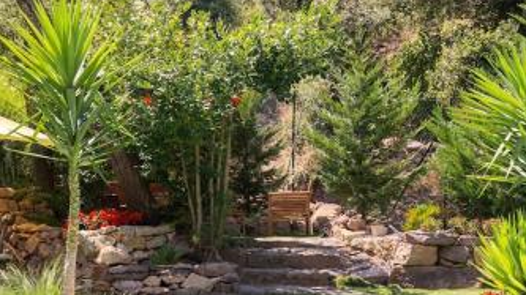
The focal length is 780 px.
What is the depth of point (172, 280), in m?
11.53
